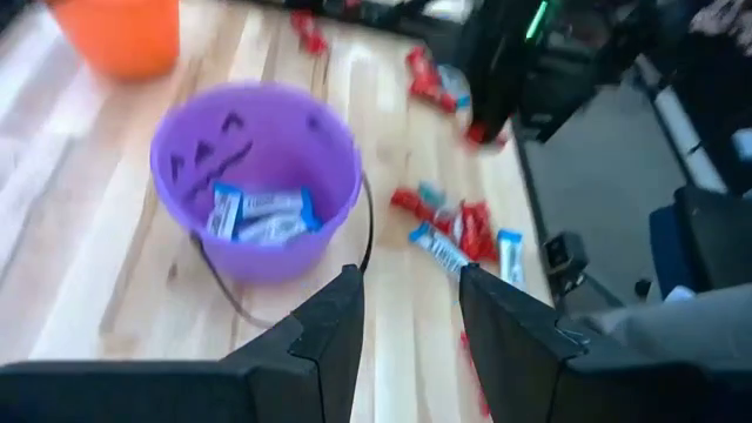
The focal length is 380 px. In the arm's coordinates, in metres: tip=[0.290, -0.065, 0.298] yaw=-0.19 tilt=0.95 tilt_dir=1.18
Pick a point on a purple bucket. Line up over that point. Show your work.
Purple bucket: at (254, 136)
Going straight down, the gripper lands at: (307, 405)
Offset right in the image ≈ -0.090 m
Offset up in the image ≈ 0.252 m
Image right, in the arm's axes = (cos(yaw), sin(yaw)) = (cos(-0.19), sin(-0.19)) = (0.982, -0.189)
Image up, in the arm's axes = (-sin(yaw), cos(yaw)) = (0.189, 0.982)
Move = offset right × image right + offset up × image up = -0.090 × (0.982, -0.189) + 0.252 × (0.189, 0.982) = (-0.041, 0.264) m
Target = tip + move = (0.290, -0.065) + (-0.041, 0.264) = (0.249, 0.199) m
Length of the move = √((-0.041)² + 0.264²) = 0.267 m
Lined up before the move (within 0.02 m)? 0.267 ≥ 0.02, so no
